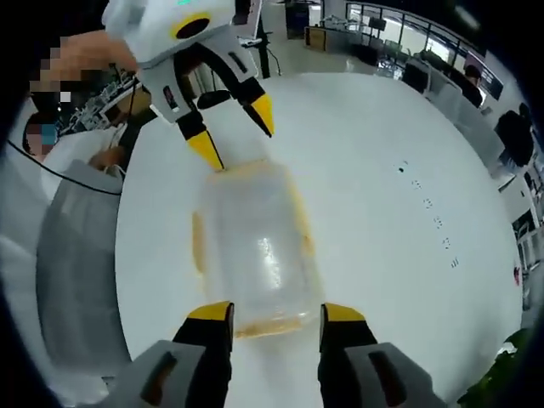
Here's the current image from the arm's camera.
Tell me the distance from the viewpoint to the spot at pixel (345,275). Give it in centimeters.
Roughly 21.2cm from the viewpoint.
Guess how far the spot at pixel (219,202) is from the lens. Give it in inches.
Maybe 10.7in.
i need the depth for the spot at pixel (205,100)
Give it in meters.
0.400m from the camera.
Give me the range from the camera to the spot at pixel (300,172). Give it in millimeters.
The spot at pixel (300,172) sits about 285mm away.
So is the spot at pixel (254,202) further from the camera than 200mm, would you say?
yes
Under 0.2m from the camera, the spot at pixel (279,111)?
no
